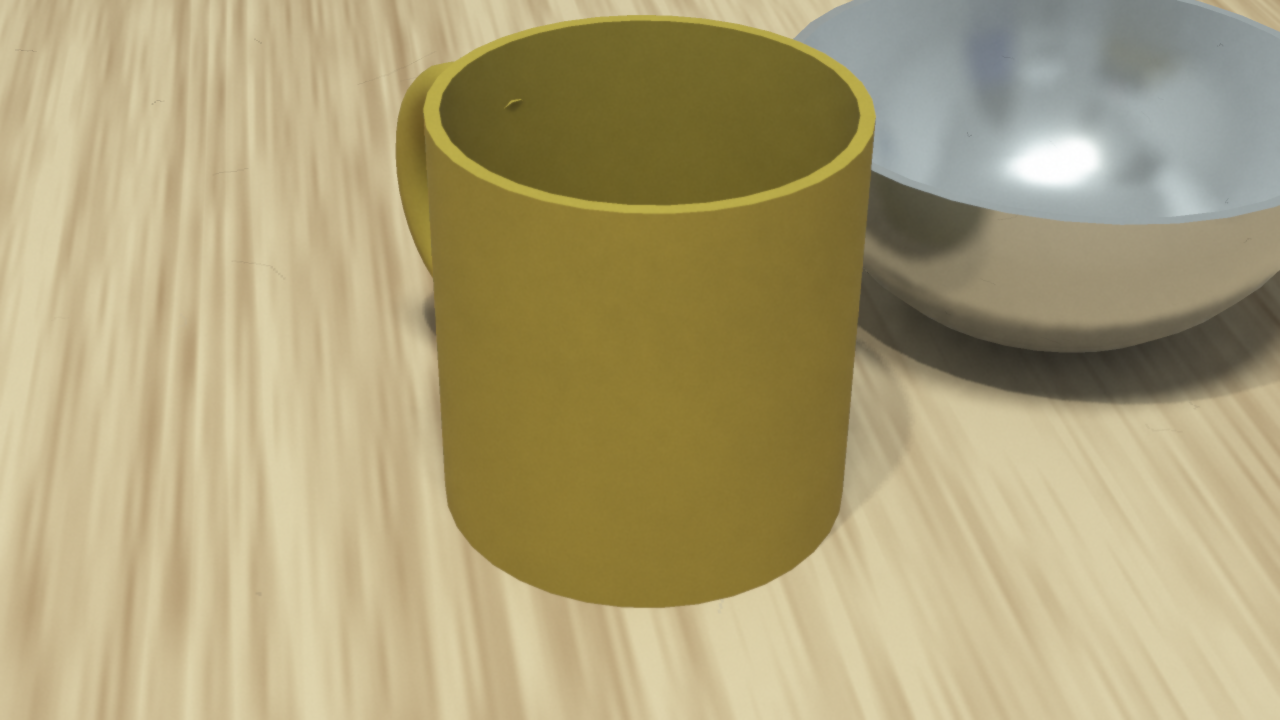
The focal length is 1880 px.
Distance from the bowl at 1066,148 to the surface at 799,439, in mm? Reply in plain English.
Between the surface at 799,439 and the bowl at 1066,148, the distance is 184 mm.

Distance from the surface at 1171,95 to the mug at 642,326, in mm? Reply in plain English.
Between the mug at 642,326 and the surface at 1171,95, the distance is 226 mm.

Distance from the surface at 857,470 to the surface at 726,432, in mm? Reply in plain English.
Between the surface at 726,432 and the surface at 857,470, the distance is 69 mm.

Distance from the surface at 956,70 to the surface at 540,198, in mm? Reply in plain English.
Between the surface at 540,198 and the surface at 956,70, the distance is 216 mm.

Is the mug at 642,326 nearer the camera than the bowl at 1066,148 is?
Yes.

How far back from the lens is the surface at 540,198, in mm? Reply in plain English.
From the viewpoint of this photo, the surface at 540,198 is 334 mm away.

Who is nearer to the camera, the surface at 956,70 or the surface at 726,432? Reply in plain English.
Between the surface at 956,70 and the surface at 726,432, the one that comes first in depth is the surface at 726,432.

